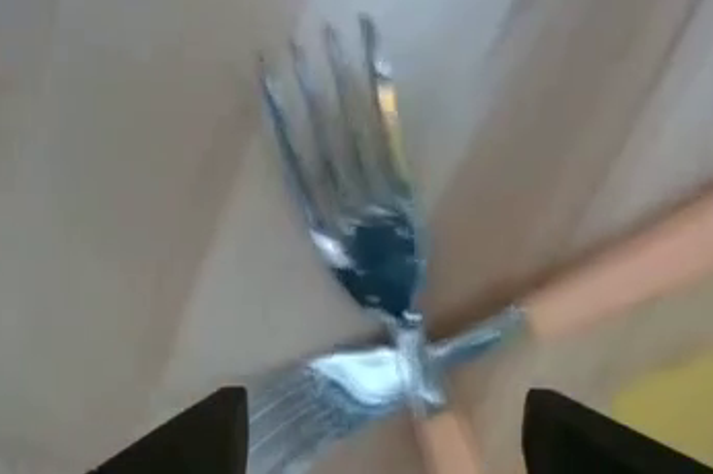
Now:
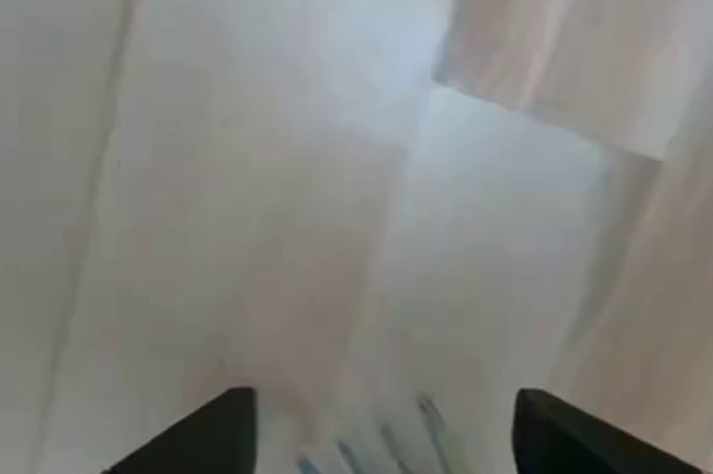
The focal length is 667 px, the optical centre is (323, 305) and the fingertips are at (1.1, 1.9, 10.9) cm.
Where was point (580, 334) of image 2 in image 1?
[516, 17]
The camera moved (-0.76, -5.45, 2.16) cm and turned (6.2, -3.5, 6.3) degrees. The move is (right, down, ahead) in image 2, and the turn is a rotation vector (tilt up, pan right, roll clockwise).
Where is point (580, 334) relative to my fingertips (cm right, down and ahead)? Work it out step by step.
Same point in image 1: (516, 17)
Lens distortion: small
With the camera's turn undone = (516, 17) rotated by (-6.2, 3.5, -6.3) degrees = (524, 74)
Parallax in y = 74 - 334 = -260 px
Pixels from centre = 74 - 305 = -231 px
Depth = (focal length · move down - pixels from centre · move ahead) / parallax = (667 · (-5.45) - (-231) · 2.16) / (-260) = (-3635.15 - (-498.96)) / (-260) = -3136.19 / (-260) = 12.1 cm
Right of the camera = (x - centre x) · depth / focal length = (580 - 323) · 12.1 / 667 = 4.7 cm
Down from the camera = (y - centre y) · depth / focal length = (334 - 305) · 12.1 / 667 = 0.5 cm
From the fingertips = (right, down, depth) - fingertips = (4.7, 0.5, 12.1) - (1.1, 1.9, 10.9) = (3.6, -1.4, 1.2) cm
Between the fingers? no
